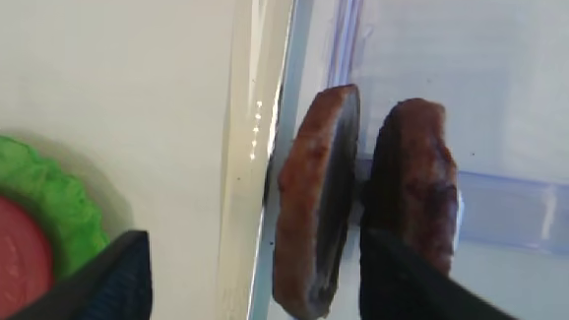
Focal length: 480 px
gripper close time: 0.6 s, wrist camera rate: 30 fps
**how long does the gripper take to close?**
the gripper takes 0.6 s to close.

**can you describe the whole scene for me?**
it's a close-up of a pale surface with two brown, meat-like pieces standing side by side near a clear plastic edge. something red with a frilly green border pokes in from the left. two dark, blurry gripper tips come in from the bottom.

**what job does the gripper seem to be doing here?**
picking up a brown patty-like piece

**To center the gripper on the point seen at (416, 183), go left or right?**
Confirmed: right.

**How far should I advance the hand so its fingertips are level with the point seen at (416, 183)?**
That'd be 2.5 cm.

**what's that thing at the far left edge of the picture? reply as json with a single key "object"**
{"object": "a round red thing with a ruffled green edge, like a tomato slice on lettuce"}

